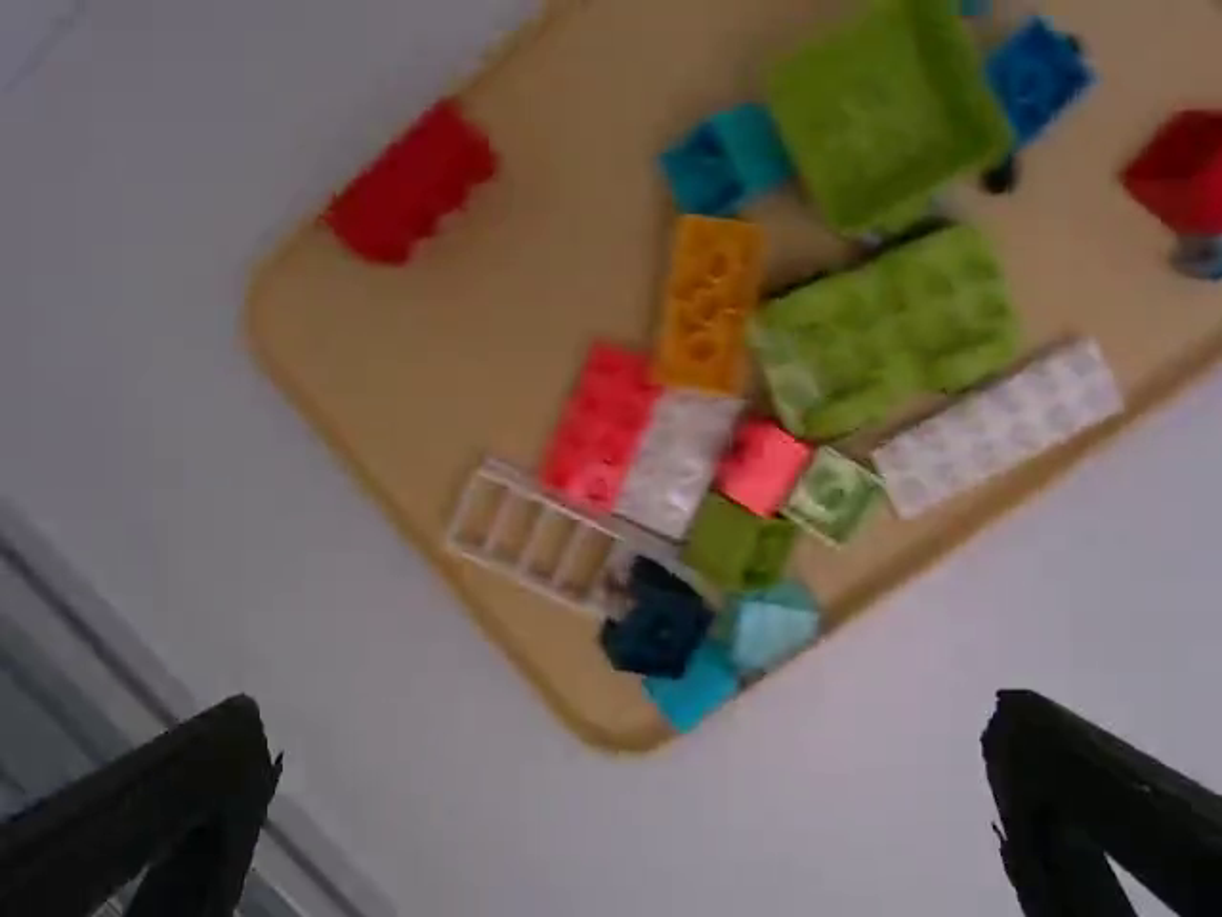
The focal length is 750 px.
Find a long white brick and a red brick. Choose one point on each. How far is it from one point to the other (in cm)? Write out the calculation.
Long white brick: pixel (997, 426), depth ≈ 29.7 cm
Red brick: pixel (411, 180), depth ≈ 27.1 cm
Difference in the image plane ≈ 24.4 cm
Depth difference = 29.7 - 27.1 = 2.6 cm
Straight-line distance = √(difference in the image plane² + depth difference²) = √(24.4² + 2.6²) = 24.5 cm
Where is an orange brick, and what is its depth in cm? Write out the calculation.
Location: (707, 302)
Edges: (695, 389), (724, 218)
Apparent size = √((724 - 695)² + (389 - 218)²) = 173 px
Real size ≈ 6.4 cm
Distance from the camera = focal length · real size / apparent size = 750 · 6.4 / 173 = 27.7 cm
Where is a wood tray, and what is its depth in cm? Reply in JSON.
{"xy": [382, 308], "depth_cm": 31.0}
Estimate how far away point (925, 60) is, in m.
0.246
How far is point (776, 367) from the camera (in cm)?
28.3
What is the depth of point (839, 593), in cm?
32.1
